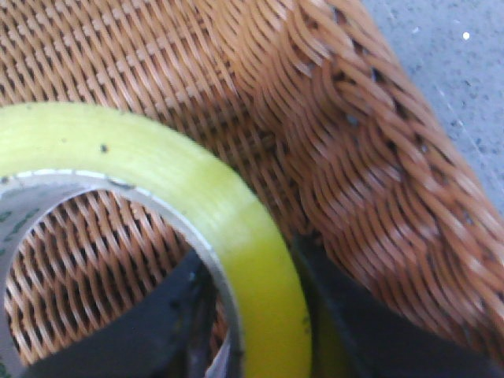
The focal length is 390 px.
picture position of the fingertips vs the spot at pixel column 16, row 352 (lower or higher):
higher
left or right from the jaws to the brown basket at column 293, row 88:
right
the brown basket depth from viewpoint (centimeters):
15
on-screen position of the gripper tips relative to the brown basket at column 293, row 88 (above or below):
below
